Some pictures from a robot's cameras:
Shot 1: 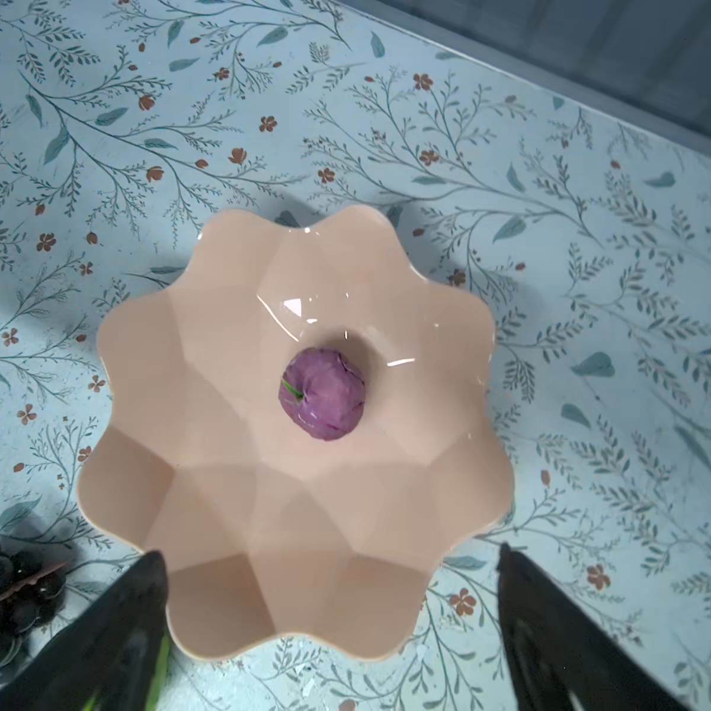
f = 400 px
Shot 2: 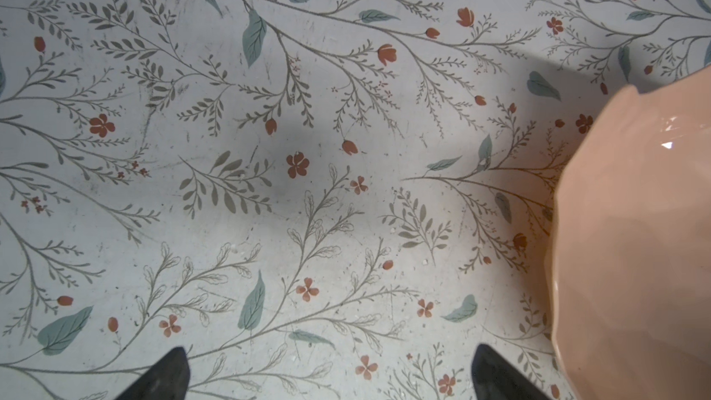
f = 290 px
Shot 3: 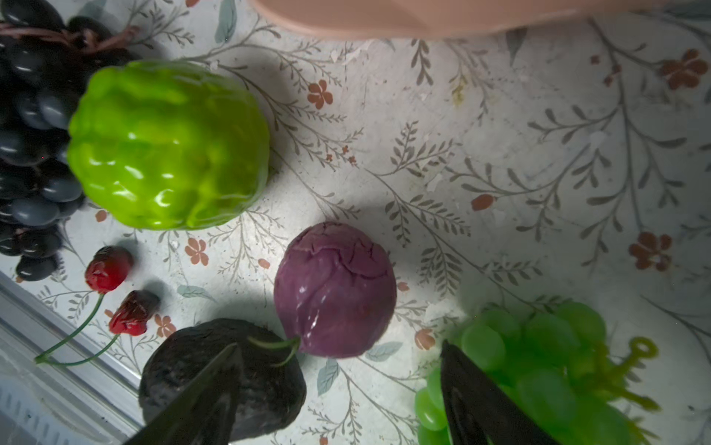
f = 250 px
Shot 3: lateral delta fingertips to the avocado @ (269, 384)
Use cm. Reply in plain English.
Relative to the jaws, the side-to-side position of the avocado @ (269, 384) is 3.6cm to the left.

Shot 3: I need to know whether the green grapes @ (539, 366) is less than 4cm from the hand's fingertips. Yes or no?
No.

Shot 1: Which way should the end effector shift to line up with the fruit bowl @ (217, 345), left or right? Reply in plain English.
To line up with the fruit bowl @ (217, 345), the gripper must shift left.

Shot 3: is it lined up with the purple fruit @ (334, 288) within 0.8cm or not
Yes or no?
No.

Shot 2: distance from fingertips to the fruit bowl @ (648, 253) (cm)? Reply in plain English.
The straight-line distance between the gripper tips and the fruit bowl @ (648, 253) is 28.0cm.

